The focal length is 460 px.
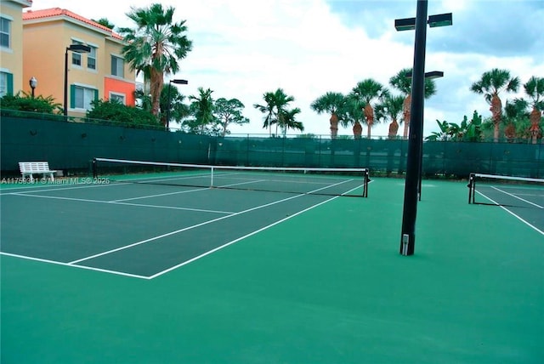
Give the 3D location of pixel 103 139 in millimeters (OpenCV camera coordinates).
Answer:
(-7466, -1862, 20312)

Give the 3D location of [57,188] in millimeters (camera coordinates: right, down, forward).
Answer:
(-6798, 202, 14539)

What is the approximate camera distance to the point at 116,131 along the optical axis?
21.1 m

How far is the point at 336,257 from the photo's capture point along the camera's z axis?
20.9 ft

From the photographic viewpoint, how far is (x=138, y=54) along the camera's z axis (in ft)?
88.0

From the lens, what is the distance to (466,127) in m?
30.9

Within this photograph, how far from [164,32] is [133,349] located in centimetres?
2705

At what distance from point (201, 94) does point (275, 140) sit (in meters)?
10.4

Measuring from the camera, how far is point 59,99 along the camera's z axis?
2566cm

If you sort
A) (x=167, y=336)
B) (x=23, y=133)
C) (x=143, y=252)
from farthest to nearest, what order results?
1. (x=23, y=133)
2. (x=143, y=252)
3. (x=167, y=336)

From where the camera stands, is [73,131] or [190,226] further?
[73,131]

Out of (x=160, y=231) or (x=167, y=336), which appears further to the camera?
(x=160, y=231)

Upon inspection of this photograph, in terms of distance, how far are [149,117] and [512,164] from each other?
19.9 metres

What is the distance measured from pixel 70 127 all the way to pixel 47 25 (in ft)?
33.8

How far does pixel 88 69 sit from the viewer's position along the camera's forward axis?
26.8 m

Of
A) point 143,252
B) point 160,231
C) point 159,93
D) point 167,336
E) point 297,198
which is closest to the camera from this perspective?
point 167,336

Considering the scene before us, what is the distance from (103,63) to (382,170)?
58.6 feet

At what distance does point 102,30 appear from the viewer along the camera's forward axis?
27141mm

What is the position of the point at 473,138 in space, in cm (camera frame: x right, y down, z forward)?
(1180, -256, 2683)

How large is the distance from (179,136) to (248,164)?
4.77m

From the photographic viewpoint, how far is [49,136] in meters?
17.6

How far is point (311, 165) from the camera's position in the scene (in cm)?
2730

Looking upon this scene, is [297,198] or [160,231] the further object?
[297,198]
